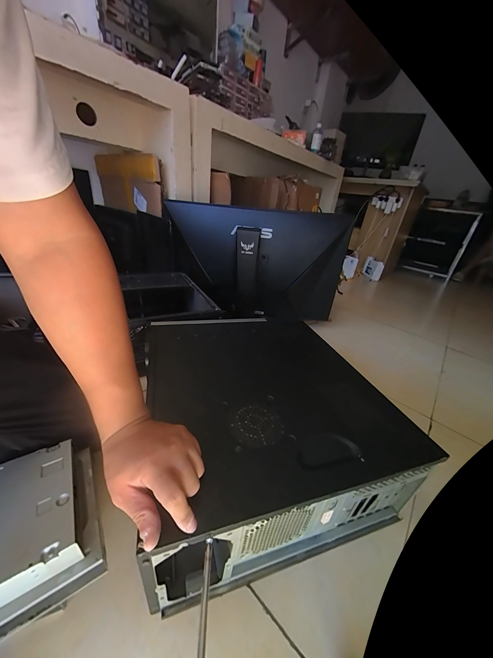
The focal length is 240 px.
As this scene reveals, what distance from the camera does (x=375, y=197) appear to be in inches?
64.63

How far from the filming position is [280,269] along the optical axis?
0.97m

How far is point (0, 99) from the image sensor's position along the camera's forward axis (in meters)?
0.16

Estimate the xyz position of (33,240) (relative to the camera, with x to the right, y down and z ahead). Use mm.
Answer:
(-194, -80, 215)

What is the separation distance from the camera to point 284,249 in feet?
2.98

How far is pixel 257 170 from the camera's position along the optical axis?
1241 mm

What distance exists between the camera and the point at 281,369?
0.52 meters

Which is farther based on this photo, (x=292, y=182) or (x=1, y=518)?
(x=292, y=182)

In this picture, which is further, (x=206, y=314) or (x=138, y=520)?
(x=206, y=314)

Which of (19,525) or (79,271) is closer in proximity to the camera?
(79,271)

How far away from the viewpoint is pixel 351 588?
332 millimetres

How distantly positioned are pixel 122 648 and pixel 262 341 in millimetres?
491

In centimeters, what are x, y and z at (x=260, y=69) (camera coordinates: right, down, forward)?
(7.4, -134.9, 123.1)

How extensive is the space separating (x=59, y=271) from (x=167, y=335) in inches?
12.75

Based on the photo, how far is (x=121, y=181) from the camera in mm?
999

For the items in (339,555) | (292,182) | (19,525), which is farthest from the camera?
(292,182)

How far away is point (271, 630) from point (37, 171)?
0.55 m

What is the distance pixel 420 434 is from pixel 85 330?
47.6 cm

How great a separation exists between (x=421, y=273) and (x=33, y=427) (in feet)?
8.20

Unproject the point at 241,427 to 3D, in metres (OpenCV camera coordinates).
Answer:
(-0.007, 0.142, 0.341)

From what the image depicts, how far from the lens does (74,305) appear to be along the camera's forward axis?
0.770ft

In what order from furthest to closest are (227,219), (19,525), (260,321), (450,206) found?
(450,206)
(227,219)
(260,321)
(19,525)

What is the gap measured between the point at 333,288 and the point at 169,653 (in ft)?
3.36
